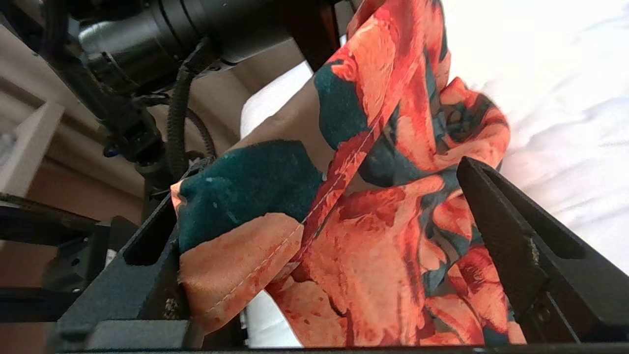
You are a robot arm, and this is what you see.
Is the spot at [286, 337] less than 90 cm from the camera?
Yes.
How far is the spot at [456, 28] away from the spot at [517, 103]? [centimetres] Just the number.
20.8
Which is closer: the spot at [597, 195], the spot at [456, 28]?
spot at [597, 195]
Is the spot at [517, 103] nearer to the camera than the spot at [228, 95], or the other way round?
spot at [517, 103]
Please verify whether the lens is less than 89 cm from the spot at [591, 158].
Yes.
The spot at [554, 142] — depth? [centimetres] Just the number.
39.7
